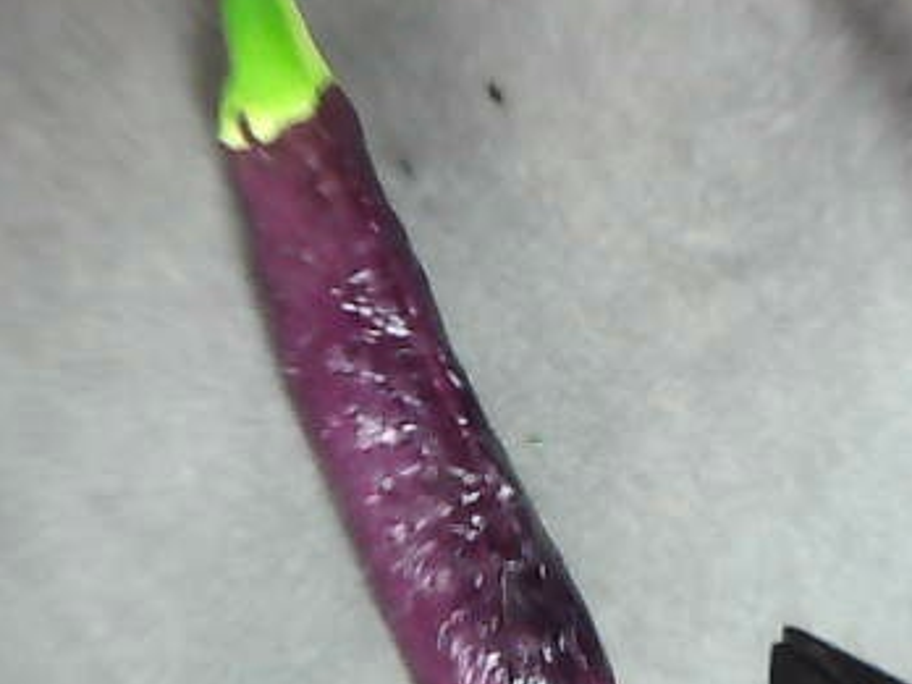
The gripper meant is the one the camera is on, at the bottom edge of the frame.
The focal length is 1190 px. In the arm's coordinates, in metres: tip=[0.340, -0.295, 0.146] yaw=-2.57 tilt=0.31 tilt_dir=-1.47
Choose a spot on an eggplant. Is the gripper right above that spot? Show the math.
Eggplant: at (467, 577)
Going straight down, the gripper lands at: (288, 509)
Error right in the picture: about 0.033 m
Error up in the picture: about -0.009 m
Picture right, in the arm's axes = (cos(yaw), sin(yaw)) = (cos(-2.57), sin(-2.57)) = (-0.841, -0.541)
Picture up, in the arm's axes = (-sin(yaw), cos(yaw)) = (0.541, -0.841)
Move = error right * picture right + error up * picture up = 0.033 * (-0.841, -0.541) + (-0.009) * (0.541, -0.841) = (-0.033, -0.010) m
Goal = tip + move = (0.340, -0.295) + (-0.033, -0.010) = (0.307, -0.305) m
Distance to move = sqrt((-0.033)^2 + (-0.010)^2) = 0.034 m
Lined up (within 0.02 m)? 0.034 >= 0.02, so no
